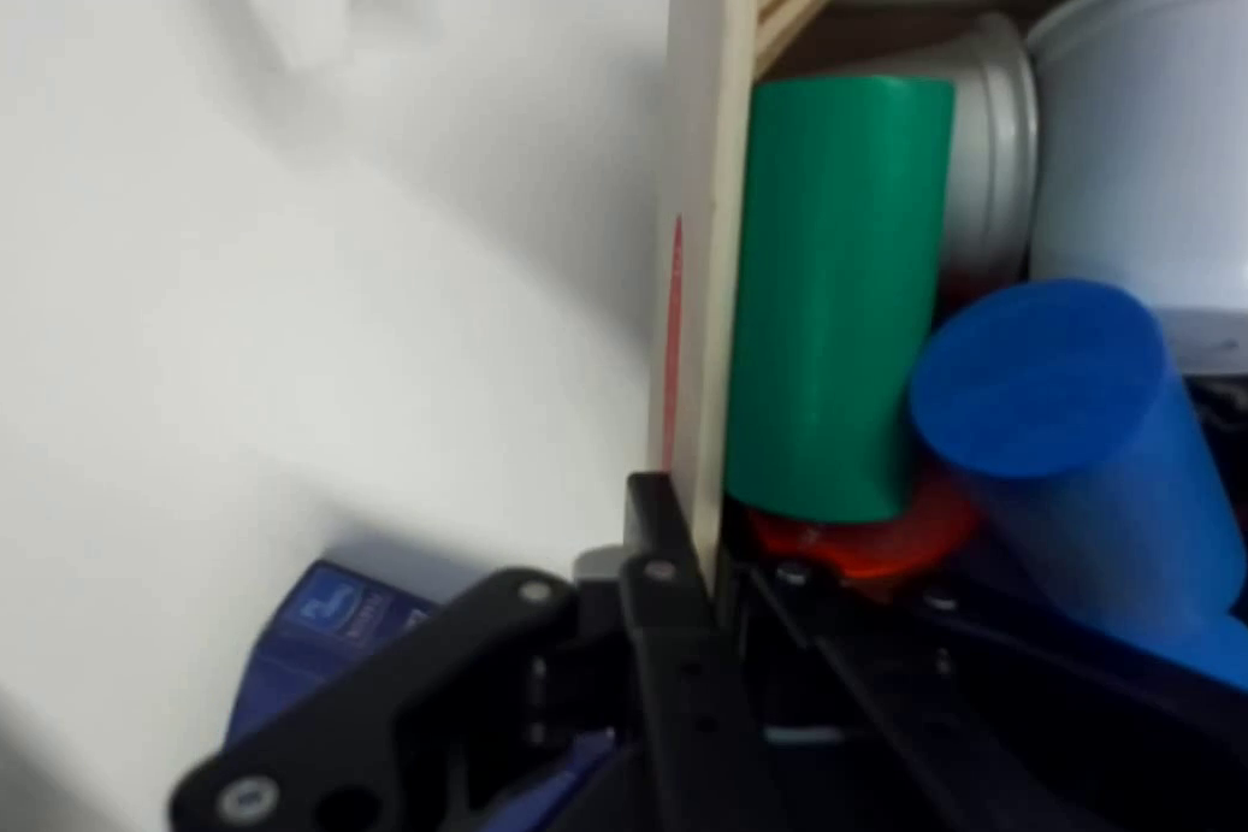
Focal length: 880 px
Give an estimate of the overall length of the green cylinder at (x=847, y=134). Probably 6.3 centimetres.
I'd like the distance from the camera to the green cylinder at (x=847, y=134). About 12.3 centimetres.
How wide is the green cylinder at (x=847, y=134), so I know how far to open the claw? I'd put it at 2.8 centimetres.
